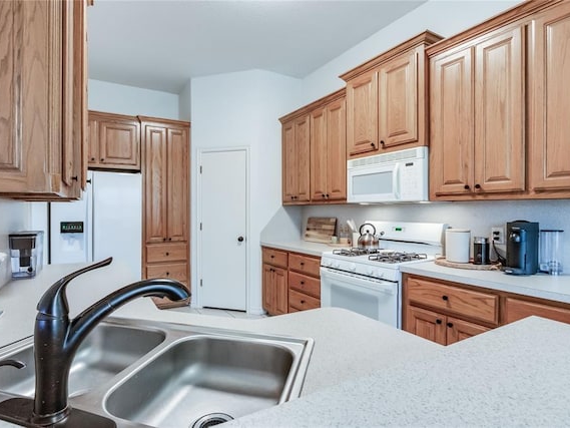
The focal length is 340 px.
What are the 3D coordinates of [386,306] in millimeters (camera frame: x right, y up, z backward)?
(684, -621, -2252)

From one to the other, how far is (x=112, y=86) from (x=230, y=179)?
6.87 feet

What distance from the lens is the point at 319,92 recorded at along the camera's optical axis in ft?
13.3

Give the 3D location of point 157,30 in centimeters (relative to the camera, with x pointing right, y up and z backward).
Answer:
(-122, 176, -325)

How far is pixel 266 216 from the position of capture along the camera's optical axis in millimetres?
4142

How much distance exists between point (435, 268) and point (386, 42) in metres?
2.22

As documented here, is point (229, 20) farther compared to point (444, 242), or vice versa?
point (229, 20)

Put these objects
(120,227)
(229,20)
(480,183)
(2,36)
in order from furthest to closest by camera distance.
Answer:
(120,227)
(229,20)
(480,183)
(2,36)

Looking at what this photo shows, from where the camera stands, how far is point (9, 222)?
204 cm

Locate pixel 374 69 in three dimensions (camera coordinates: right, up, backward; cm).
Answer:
(74, 119, -275)

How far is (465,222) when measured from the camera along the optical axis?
2.48 metres

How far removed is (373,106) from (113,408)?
8.77 feet

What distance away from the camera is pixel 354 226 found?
3.44m

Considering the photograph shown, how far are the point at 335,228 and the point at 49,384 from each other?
3.33 m

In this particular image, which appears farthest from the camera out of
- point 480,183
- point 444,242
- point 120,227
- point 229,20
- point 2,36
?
point 120,227

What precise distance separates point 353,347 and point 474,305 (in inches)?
48.4

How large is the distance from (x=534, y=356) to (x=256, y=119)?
12.6 feet

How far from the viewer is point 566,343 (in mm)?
678

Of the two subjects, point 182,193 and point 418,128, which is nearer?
point 418,128

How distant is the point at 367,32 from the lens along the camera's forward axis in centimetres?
325

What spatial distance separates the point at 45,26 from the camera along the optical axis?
2.98 ft

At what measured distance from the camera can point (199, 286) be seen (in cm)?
426

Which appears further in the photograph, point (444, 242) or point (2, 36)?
point (444, 242)
